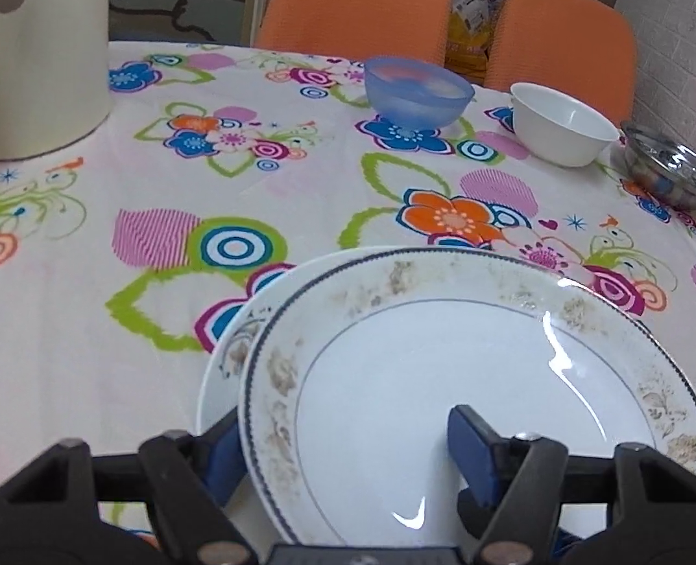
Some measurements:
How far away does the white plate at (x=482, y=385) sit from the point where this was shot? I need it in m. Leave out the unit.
0.174
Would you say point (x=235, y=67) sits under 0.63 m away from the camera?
Yes.
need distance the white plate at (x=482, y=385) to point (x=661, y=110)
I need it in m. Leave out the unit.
1.192
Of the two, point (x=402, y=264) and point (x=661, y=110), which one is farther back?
point (x=661, y=110)
